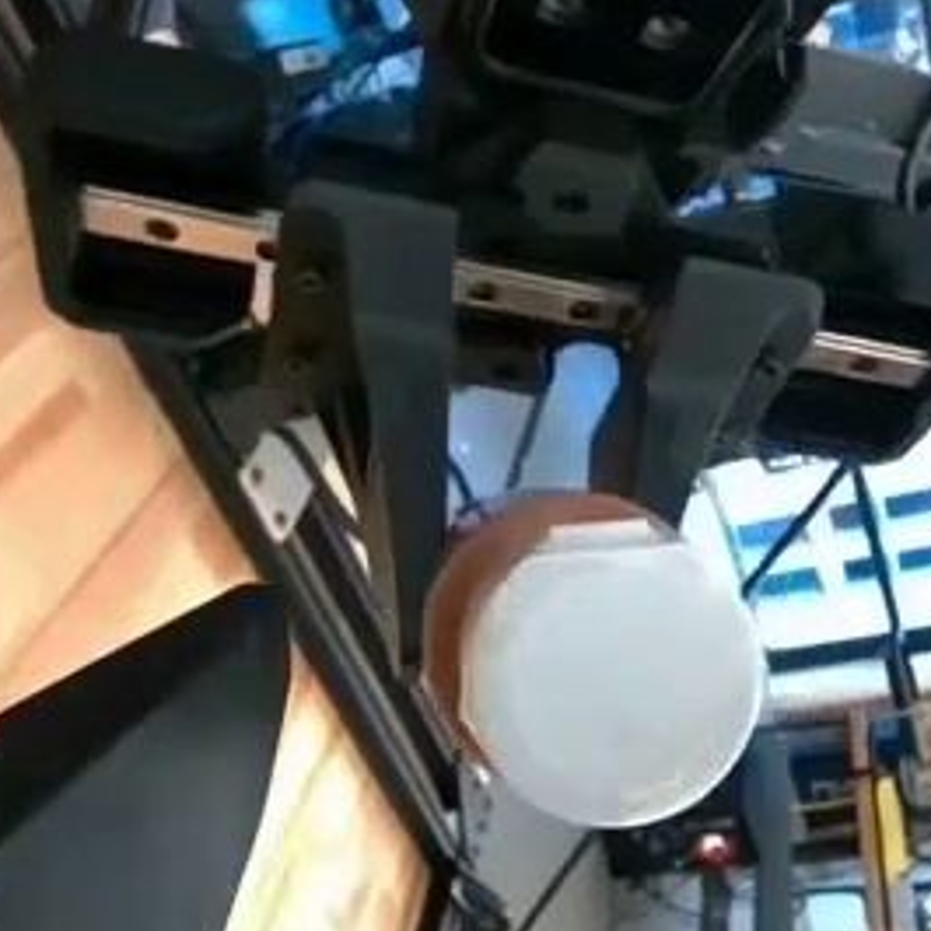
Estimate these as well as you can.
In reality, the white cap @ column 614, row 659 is 2.6 cm wide.
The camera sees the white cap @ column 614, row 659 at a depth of 10.1 cm.
